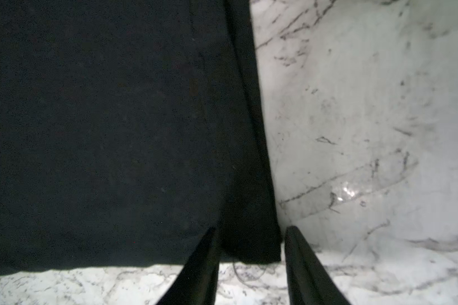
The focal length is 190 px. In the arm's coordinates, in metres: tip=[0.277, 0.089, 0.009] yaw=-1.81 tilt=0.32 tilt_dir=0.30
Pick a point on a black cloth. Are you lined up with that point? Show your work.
Black cloth: at (129, 142)
Spot straight below the gripper: (257, 232)
Error right in the image ≈ -0.069 m
Error up in the image ≈ 0.044 m
Image right, in the arm's axes = (cos(yaw), sin(yaw)) = (cos(-1.81), sin(-1.81)) = (-0.237, -0.972)
Image up, in the arm's axes = (-sin(yaw), cos(yaw)) = (0.972, -0.237)
Move = error right × image right + error up × image up = -0.069 × (-0.237, -0.972) + 0.044 × (0.972, -0.237) = (0.059, 0.057) m
New position = tip + move = (0.277, 0.089) + (0.059, 0.057) = (0.336, 0.146) m
Length of the move = √(0.059² + 0.057²) = 0.082 m
Lined up (within 0.02 m)? 0.082 ≥ 0.02, so no
